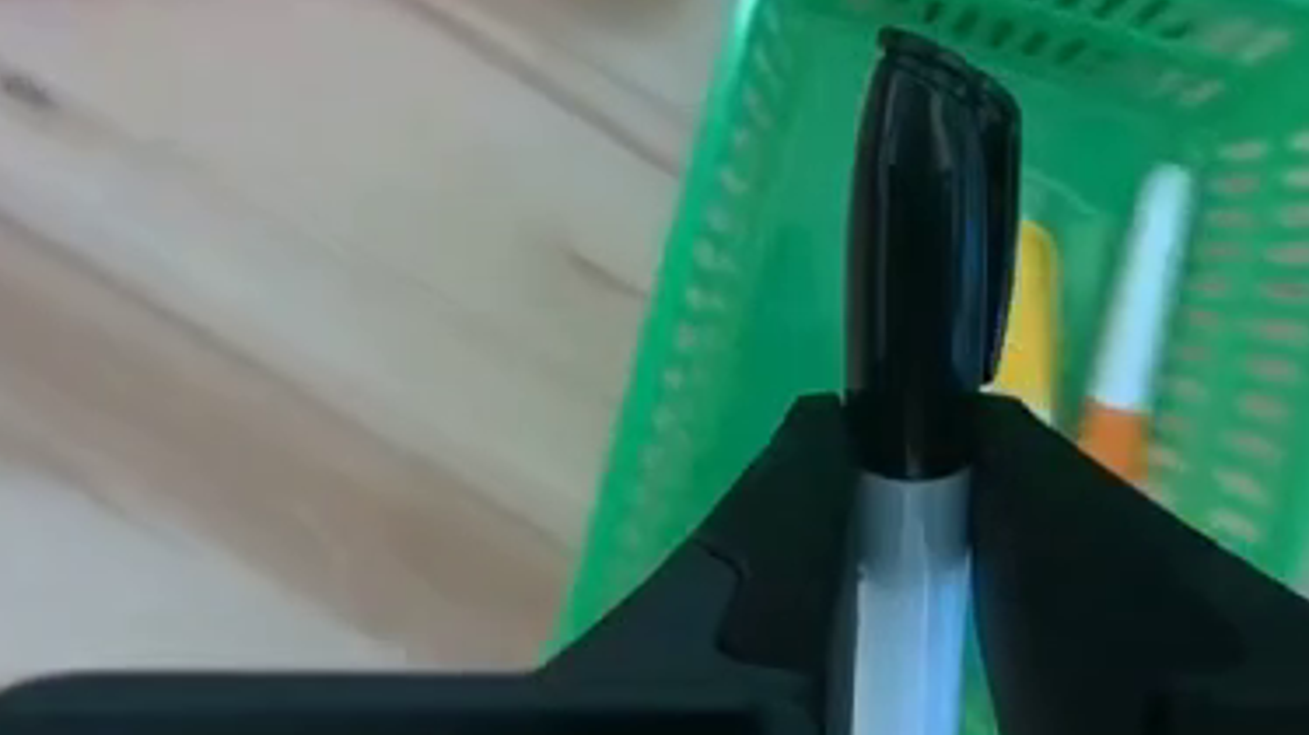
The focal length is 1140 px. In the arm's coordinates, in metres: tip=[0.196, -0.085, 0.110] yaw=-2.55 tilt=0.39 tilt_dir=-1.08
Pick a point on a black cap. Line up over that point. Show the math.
Black cap: at (911, 253)
Going straight down, the gripper lands at: (913, 435)
Gap right in the picture ≈ -0.003 m
Gap up in the picture ≈ 0.017 m
Picture right, in the arm's axes = (cos(yaw), sin(yaw)) = (cos(-2.55), sin(-2.55)) = (-0.830, -0.558)
Picture up, in the arm's axes = (-sin(yaw), cos(yaw)) = (0.558, -0.830)
Move = gap right × picture right + gap up × picture up = -0.003 × (-0.830, -0.558) + 0.017 × (0.558, -0.830) = (0.012, -0.012) m
Goal = tip + move = (0.196, -0.085) + (0.012, -0.012) = (0.208, -0.097) m
Distance to move = √(0.012² + (-0.012)²) = 0.017 m
Lined up before moving (within 0.02 m)? 0.017 < 0.02, so yes
